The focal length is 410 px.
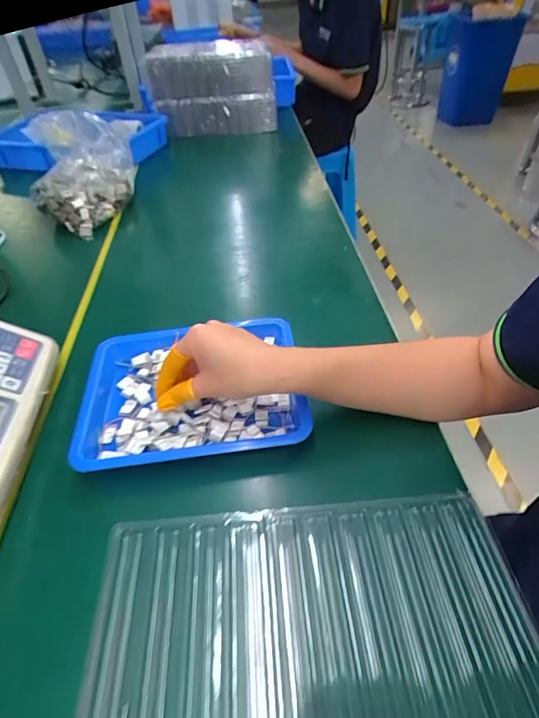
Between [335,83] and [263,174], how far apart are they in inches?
30.46

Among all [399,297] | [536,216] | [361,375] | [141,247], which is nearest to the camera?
[361,375]

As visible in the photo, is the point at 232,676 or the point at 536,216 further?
the point at 536,216

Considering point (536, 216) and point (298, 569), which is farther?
point (536, 216)

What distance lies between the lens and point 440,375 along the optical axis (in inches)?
14.84

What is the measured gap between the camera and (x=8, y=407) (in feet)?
1.280

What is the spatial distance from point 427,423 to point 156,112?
998mm

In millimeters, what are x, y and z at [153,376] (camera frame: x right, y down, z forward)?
(-126, 19, 449)

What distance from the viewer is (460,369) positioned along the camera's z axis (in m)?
0.380

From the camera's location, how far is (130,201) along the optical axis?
0.799 m

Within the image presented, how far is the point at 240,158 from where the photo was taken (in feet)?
3.100

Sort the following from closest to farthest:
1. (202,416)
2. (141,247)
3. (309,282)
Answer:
(202,416), (309,282), (141,247)

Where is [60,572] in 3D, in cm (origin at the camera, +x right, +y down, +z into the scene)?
(-17.7, 18.2, 35.1)

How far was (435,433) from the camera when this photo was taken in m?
0.383

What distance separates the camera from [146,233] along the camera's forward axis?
0.752m

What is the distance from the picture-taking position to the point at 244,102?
1.011m

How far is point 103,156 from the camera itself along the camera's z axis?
2.349ft

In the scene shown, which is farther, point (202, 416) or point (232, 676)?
point (202, 416)

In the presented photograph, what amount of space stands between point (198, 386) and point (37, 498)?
17.5 cm

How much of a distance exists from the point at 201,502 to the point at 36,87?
1569mm

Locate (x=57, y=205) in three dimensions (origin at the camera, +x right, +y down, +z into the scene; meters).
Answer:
(-0.359, -0.260, 0.702)

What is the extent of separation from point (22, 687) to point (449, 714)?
0.293 metres

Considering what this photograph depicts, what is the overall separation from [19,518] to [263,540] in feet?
0.699
